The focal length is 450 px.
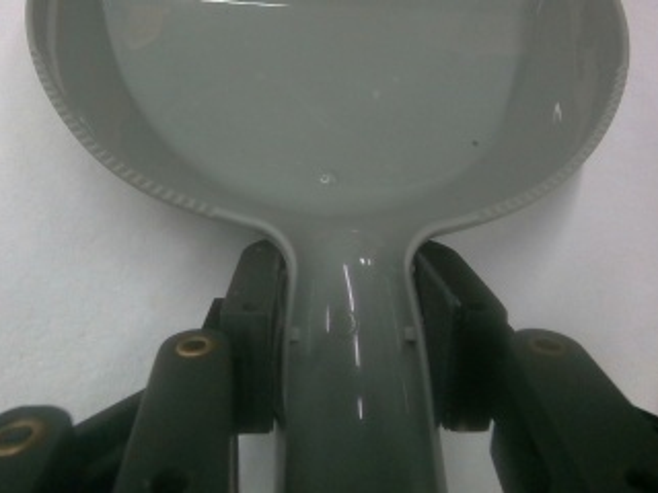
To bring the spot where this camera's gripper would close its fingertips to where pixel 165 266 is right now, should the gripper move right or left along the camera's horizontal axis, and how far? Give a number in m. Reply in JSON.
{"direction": "left", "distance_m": 0.050}

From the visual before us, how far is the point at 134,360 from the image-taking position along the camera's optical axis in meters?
0.116

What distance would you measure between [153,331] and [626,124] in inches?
6.81

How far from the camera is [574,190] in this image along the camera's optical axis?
151 millimetres

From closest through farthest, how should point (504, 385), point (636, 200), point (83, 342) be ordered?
point (504, 385) → point (83, 342) → point (636, 200)

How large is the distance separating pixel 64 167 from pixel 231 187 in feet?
0.178

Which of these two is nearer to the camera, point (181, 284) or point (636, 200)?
point (181, 284)

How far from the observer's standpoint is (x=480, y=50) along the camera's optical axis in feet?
0.560

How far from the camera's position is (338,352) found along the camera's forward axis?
0.082m

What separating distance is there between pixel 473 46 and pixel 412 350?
0.136 metres

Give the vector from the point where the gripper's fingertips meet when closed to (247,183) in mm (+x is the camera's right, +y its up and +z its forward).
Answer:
(-27, 26, 20)

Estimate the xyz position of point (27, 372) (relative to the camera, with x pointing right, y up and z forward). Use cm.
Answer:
(-7.9, -3.3, 11.1)

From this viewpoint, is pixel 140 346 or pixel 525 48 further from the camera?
pixel 525 48

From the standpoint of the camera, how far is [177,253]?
12.8 cm

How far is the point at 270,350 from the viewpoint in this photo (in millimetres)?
75

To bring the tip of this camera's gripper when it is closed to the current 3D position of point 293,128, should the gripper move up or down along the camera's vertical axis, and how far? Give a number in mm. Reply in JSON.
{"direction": "up", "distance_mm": 47}

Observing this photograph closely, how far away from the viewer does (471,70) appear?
16.7cm

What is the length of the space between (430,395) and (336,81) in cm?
12.0

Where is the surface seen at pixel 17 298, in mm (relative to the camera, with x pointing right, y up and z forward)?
(-86, -15, 118)

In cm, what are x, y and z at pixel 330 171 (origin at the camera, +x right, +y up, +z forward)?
(0.0, 2.3, 13.8)

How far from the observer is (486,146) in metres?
0.147

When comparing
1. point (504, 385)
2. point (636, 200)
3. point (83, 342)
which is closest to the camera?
point (504, 385)

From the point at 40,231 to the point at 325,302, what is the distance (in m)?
0.094

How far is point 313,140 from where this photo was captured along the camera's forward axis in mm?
145

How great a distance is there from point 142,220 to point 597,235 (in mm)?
141

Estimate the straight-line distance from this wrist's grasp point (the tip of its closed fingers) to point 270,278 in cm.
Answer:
3.2
